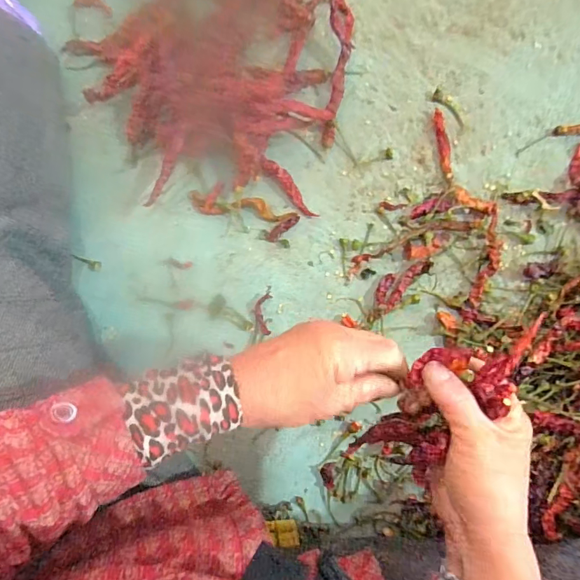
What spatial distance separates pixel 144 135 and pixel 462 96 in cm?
31.8

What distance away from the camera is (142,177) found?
0.476m

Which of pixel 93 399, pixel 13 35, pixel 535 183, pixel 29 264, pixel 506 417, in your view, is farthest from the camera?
pixel 535 183

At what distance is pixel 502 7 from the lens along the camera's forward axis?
497mm

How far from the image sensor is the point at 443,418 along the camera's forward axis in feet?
0.897

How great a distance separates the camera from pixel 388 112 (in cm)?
48.6

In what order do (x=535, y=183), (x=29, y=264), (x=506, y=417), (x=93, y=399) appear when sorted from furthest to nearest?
(x=535, y=183) > (x=29, y=264) > (x=506, y=417) > (x=93, y=399)

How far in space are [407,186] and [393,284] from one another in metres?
0.100

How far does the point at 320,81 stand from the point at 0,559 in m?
0.483

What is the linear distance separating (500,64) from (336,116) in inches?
6.42

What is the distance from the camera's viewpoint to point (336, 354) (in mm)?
264

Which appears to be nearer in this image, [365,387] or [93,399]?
[93,399]

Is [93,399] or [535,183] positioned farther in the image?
[535,183]

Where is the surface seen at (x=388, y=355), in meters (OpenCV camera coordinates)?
(0.060, 0.042, 0.279)

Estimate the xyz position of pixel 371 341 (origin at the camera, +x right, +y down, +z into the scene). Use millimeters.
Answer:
(50, 34, 279)

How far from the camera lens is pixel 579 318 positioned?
42.0 centimetres

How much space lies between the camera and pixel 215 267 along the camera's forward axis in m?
0.464

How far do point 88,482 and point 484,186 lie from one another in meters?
0.443

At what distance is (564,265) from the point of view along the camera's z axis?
0.460 m

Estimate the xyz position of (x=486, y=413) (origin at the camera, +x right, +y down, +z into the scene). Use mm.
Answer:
(119, 77, 274)

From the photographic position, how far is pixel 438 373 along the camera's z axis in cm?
27.7

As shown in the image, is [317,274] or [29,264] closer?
[29,264]

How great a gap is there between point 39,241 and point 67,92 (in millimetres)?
199
